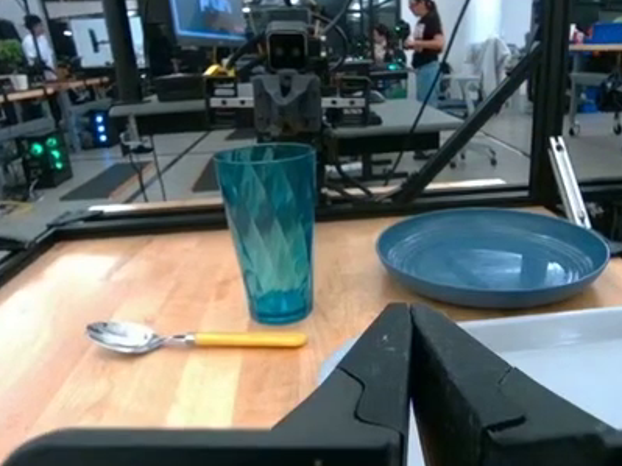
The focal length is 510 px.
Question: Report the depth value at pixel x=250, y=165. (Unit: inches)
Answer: around 16.5 in

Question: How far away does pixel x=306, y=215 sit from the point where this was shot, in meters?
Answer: around 0.451 m

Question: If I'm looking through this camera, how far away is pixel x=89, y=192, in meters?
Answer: around 4.545 m

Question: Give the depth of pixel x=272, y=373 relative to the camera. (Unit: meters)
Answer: around 0.408 m

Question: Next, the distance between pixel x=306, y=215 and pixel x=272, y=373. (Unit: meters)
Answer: around 0.138 m

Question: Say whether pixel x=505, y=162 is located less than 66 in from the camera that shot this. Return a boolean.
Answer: false

